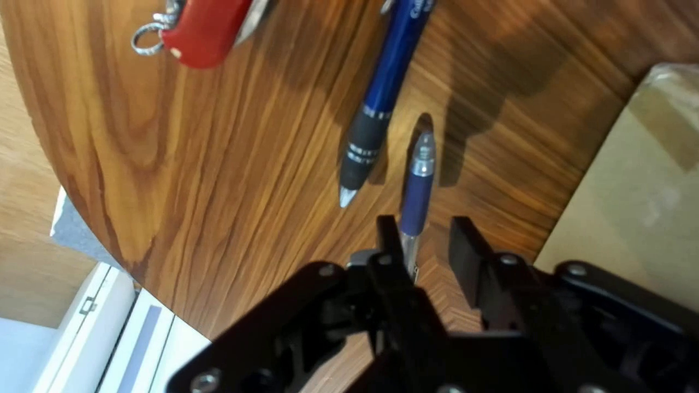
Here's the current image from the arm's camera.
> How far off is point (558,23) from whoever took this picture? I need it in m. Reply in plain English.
The z-distance from the camera to point (558,23) is 0.125 m.
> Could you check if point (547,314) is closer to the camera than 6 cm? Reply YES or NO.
NO
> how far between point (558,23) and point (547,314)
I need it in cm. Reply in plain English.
distance from point (558,23) to point (547,314) is roughly 9.0 cm
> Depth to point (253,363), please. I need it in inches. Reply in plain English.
Along the camera's viewing axis, point (253,363) is 3.3 in out.
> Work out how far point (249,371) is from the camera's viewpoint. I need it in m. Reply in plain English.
In this image, the depth of point (249,371) is roughly 0.083 m.
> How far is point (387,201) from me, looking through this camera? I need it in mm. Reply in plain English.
From the lens, point (387,201) is about 185 mm away.
